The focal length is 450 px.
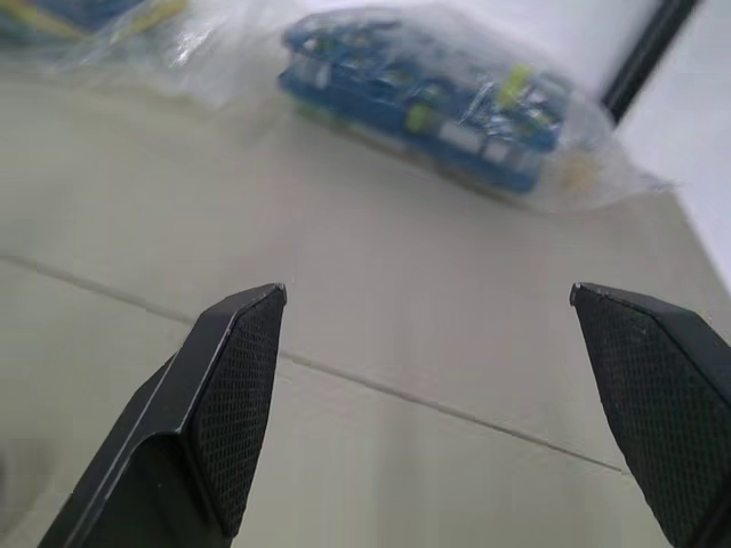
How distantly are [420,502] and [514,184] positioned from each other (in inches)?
12.45

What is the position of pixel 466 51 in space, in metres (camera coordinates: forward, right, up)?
(0.416, 0.102, 0.208)

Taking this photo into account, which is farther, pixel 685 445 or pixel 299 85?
pixel 299 85

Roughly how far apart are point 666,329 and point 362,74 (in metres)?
0.39

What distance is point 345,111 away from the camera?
1.410ft

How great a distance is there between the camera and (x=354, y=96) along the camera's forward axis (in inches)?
16.53

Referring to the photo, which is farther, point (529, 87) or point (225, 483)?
point (529, 87)

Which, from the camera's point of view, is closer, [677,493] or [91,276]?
[677,493]

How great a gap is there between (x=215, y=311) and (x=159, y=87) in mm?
387

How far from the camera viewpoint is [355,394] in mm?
227

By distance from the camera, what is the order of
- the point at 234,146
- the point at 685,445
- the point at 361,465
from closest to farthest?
the point at 685,445, the point at 361,465, the point at 234,146

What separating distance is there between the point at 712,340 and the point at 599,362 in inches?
1.00

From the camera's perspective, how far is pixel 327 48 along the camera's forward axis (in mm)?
410

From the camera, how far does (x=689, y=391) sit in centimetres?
6.4

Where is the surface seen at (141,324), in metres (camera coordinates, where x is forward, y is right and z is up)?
(0.221, -0.106, -0.024)

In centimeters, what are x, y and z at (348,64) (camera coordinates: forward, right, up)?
(41.1, -0.7, 19.3)

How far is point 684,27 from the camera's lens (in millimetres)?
617

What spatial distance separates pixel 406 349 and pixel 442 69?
0.27 m

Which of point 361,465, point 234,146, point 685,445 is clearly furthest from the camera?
point 234,146

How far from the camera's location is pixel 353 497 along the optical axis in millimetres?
186

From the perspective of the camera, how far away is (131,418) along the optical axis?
5.7 centimetres

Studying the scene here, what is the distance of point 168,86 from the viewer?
15.48 inches
